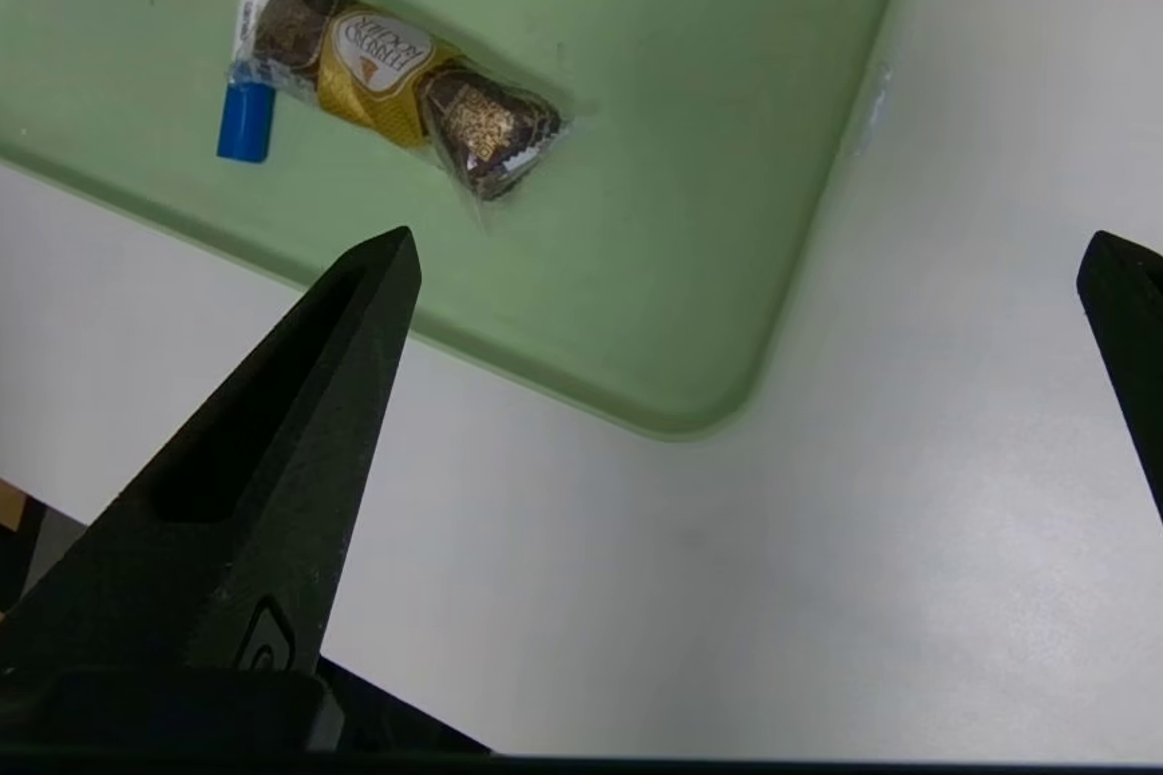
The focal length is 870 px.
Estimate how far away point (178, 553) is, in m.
0.070
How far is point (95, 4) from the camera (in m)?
0.363
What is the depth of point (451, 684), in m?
0.332
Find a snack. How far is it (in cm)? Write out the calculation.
Location: (339, 54)
Endpoints: (380, 133), (430, 34)
Span in pixels = √((430 − 380)² + (133 − 34)²) = 111 px
Real span ≈ 3.8 cm
Distance = focal length × real span / span in pixels = 870 × 3.8 / 111 = 29.8 cm
